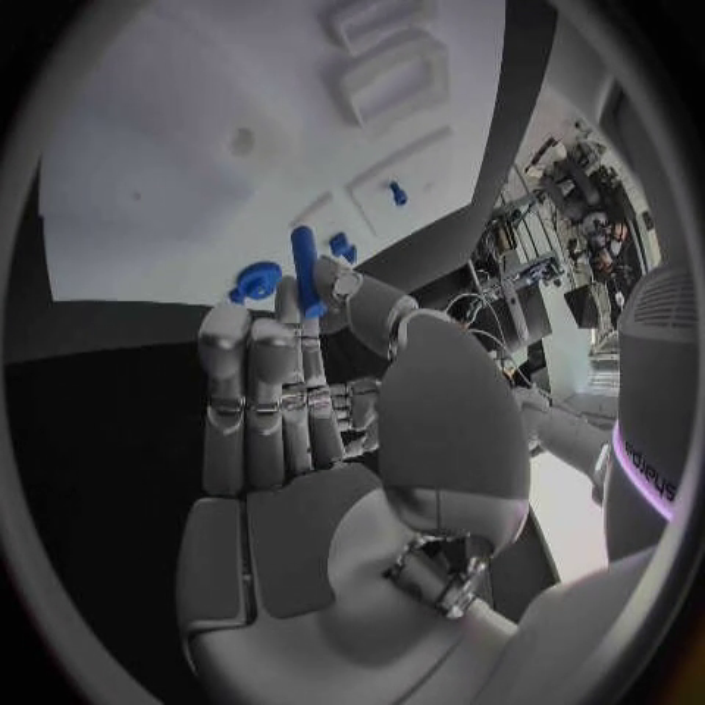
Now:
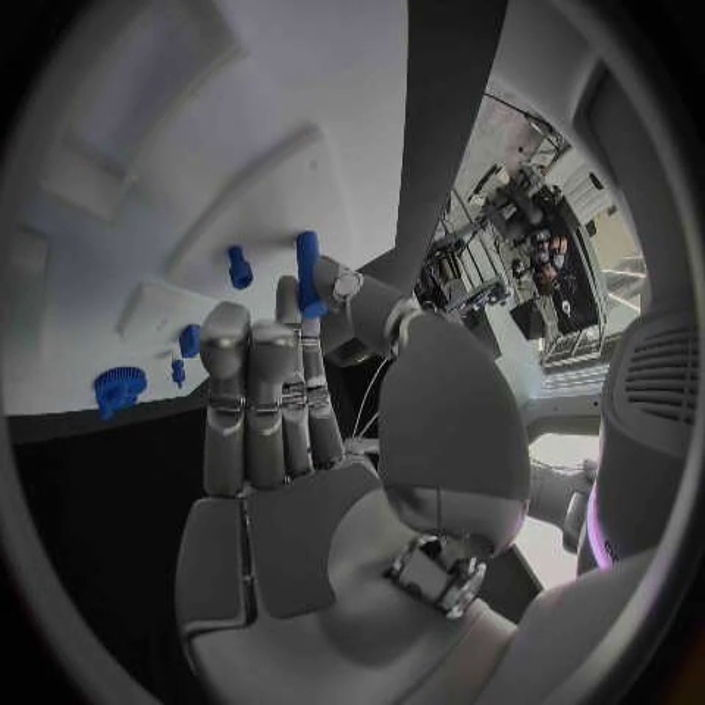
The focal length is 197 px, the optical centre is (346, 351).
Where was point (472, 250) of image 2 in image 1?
[528, 222]
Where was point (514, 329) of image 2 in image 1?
[567, 313]
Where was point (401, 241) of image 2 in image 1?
[474, 200]
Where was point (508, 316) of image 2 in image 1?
[562, 298]
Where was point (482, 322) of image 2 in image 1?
[535, 297]
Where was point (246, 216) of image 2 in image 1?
[405, 167]
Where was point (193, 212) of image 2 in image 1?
[381, 156]
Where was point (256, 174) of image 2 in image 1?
[417, 146]
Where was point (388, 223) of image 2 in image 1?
[469, 186]
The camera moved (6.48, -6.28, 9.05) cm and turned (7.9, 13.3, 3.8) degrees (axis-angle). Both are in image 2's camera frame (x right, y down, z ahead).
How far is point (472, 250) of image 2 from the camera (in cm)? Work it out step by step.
Match in image 1: (528, 222)
Lens distortion: too large to triangulate
Depth by eye ≈ 244.8 cm
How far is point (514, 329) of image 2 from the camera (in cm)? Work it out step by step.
Match in image 1: (567, 313)
Lens distortion: too large to triangulate
Depth by eye ≈ 254.3 cm
